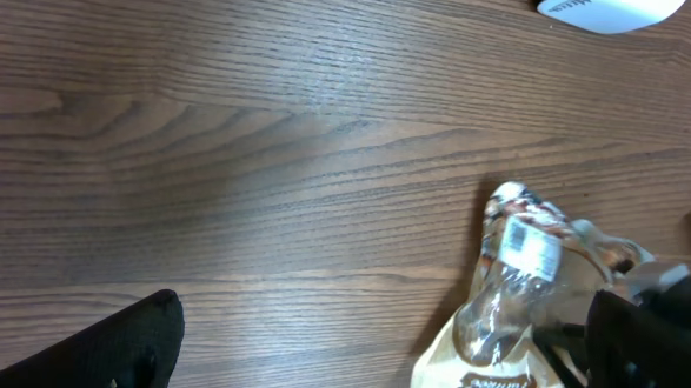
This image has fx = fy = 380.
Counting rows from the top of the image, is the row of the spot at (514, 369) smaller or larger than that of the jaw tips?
larger
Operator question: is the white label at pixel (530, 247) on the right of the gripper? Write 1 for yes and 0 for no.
1
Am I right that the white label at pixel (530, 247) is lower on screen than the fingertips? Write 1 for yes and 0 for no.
0
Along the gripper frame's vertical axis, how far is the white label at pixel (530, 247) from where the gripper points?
down: 116 millimeters
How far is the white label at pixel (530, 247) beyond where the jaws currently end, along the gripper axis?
~184 millimeters
